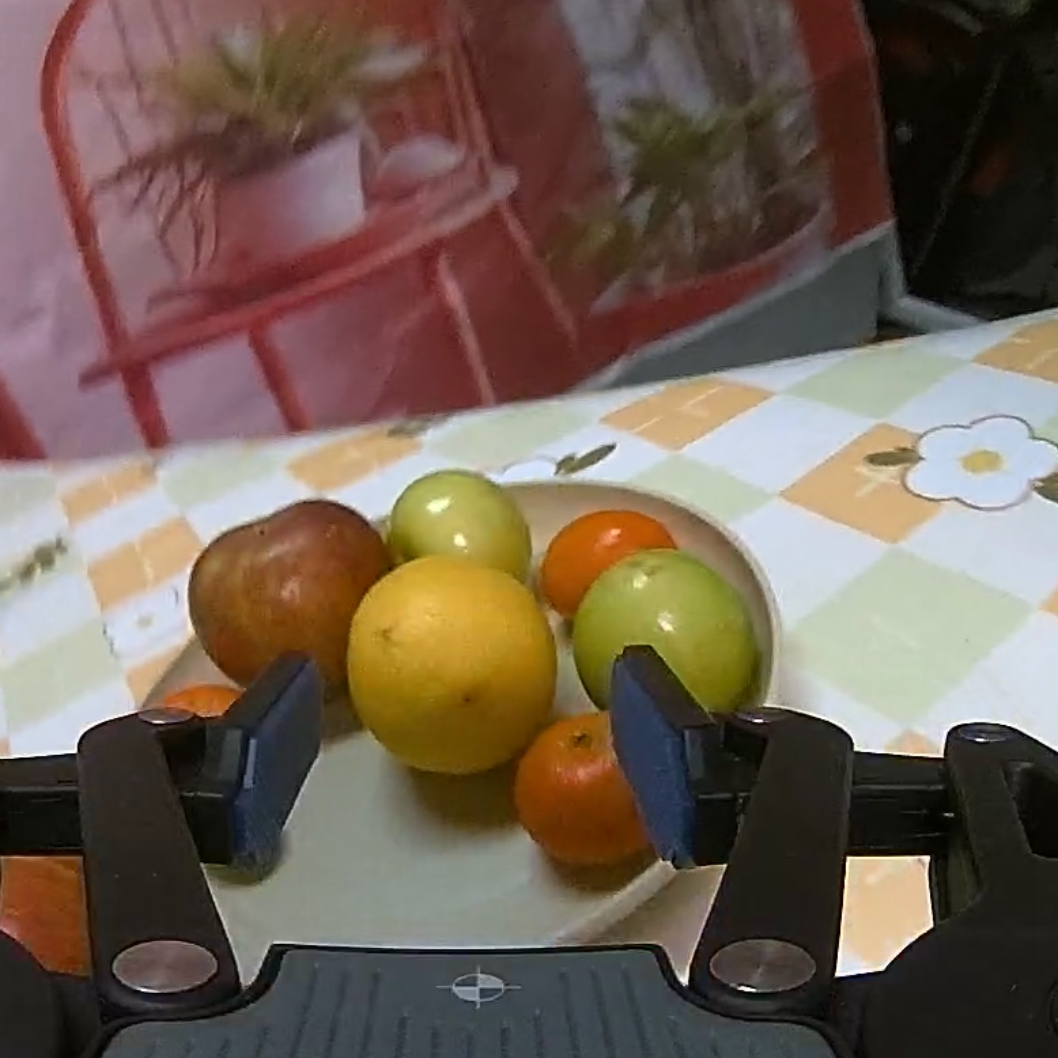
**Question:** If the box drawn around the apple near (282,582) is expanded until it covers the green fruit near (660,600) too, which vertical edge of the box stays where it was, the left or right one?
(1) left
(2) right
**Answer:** 1

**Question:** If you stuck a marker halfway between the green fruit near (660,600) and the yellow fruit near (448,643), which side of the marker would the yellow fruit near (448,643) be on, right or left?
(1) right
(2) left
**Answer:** 2

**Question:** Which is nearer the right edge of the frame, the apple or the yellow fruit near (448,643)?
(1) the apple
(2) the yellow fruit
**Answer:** 2

